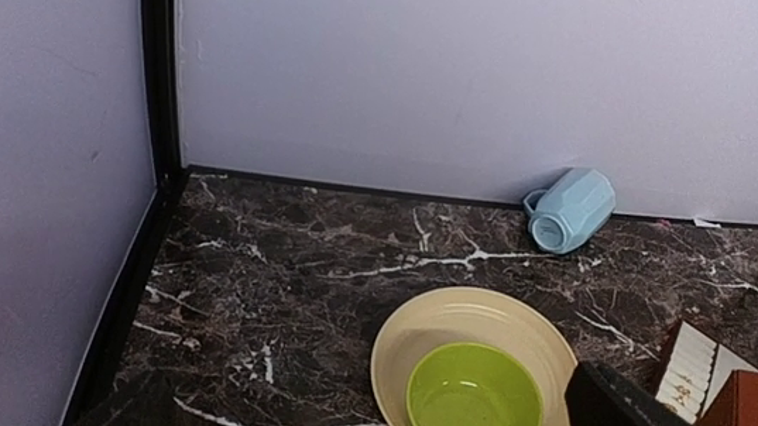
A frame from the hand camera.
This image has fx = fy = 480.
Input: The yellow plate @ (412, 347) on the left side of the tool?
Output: no
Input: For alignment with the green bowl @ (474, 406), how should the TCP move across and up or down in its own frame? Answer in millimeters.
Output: 91 mm to the right and 263 mm down
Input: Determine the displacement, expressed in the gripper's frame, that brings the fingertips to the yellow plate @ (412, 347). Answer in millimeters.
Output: 42 mm to the right, 253 mm down and 242 mm forward
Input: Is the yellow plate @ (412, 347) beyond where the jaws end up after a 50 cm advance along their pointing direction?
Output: no
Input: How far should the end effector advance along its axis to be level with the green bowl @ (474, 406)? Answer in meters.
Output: 0.177 m
